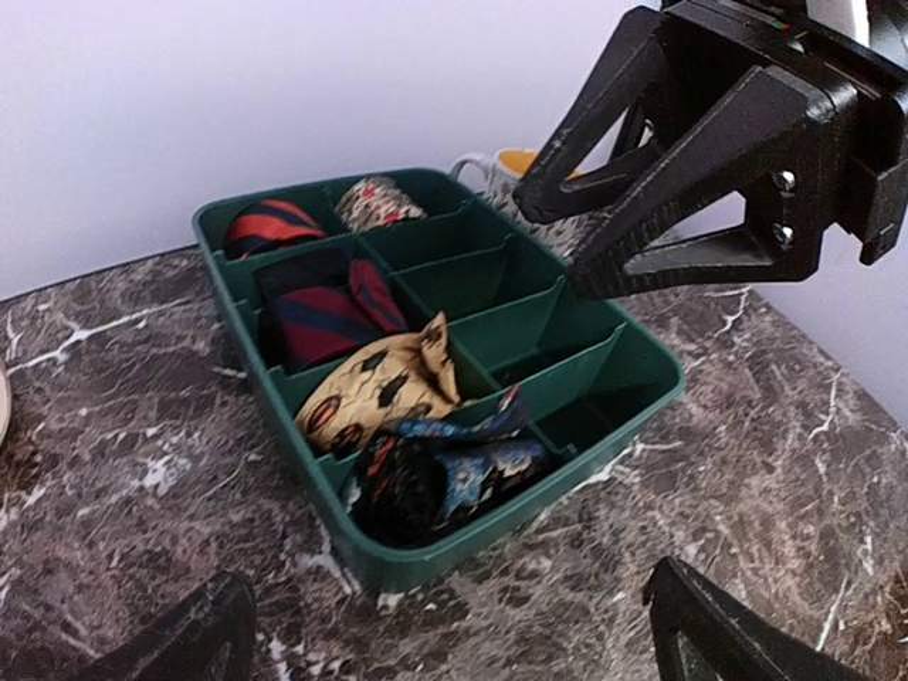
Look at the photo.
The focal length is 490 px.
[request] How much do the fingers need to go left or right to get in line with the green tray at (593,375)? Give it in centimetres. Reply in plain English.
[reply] Taken left-right from the claw, the green tray at (593,375) is located 10.8 centimetres to the right.
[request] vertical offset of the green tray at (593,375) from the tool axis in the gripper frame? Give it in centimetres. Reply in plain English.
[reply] The gripper's vertical error to the green tray at (593,375), expressed in its own frame, is 7.6 centimetres down.
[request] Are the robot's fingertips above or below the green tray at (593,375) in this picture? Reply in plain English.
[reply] The robot's fingertips appear below the green tray at (593,375) in the picture.
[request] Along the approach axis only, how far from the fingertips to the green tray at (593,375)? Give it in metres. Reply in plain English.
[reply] The approach depth from the fingertips to the green tray at (593,375) is about 0.245 metres.
